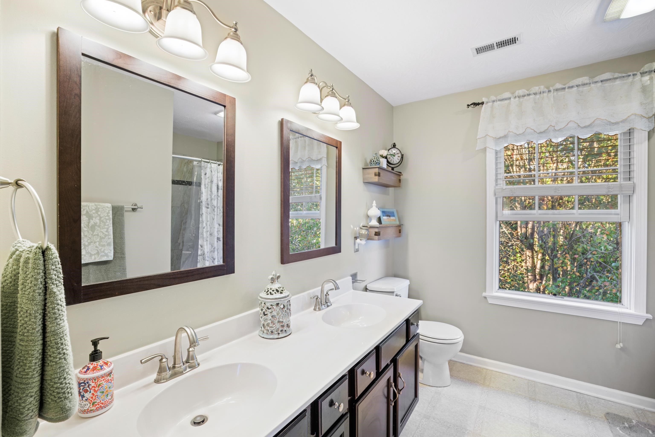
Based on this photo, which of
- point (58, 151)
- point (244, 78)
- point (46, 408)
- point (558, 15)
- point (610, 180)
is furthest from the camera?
point (610, 180)

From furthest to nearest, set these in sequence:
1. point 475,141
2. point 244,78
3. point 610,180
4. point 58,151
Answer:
point 475,141 → point 610,180 → point 244,78 → point 58,151

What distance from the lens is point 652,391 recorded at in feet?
7.00

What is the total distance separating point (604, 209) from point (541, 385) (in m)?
1.43

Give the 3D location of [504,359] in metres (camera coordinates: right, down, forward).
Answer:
(1.49, 1.19, 2.63)

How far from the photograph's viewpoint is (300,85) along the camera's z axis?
73.6 inches

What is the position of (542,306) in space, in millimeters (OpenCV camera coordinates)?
(1708, 697, 2465)

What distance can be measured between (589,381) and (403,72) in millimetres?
2723

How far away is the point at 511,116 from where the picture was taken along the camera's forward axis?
2.50 meters

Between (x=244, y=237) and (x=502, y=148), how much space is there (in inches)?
88.9

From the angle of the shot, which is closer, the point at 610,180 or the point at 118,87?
the point at 118,87

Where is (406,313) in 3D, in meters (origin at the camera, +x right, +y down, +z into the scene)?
(0.46, 0.55, 1.80)

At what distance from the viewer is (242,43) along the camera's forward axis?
1.51 m

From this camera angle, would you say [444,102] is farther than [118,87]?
Yes

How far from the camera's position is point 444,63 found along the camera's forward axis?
89.8 inches

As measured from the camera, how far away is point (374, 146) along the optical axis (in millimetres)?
2762

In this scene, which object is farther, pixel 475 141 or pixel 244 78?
pixel 475 141

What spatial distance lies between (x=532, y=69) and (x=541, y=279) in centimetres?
166

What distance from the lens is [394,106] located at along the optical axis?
10.3 ft

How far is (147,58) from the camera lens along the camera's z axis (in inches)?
44.7

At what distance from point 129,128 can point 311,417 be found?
3.80ft

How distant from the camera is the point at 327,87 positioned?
79.7 inches

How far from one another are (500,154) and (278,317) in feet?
7.61
